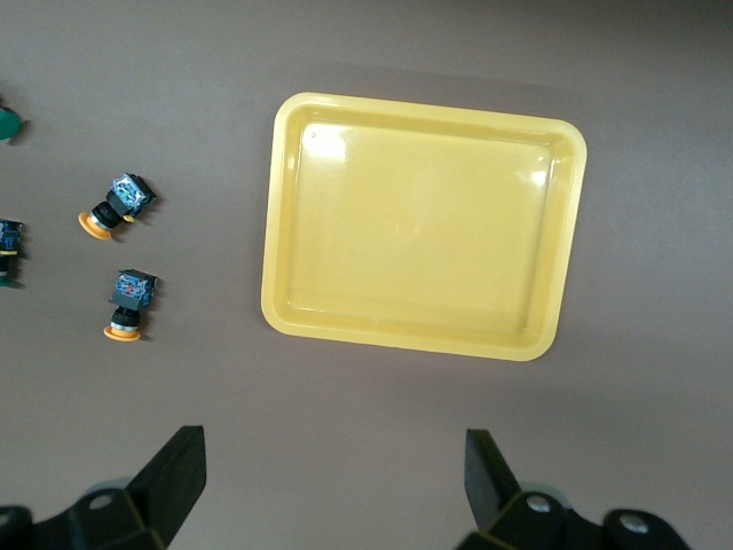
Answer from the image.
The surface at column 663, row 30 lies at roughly 47.0 cm from the camera.
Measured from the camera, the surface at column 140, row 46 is 49.1 cm away.
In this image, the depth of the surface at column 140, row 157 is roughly 51.0 cm.
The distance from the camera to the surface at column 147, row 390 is 55.3 cm.
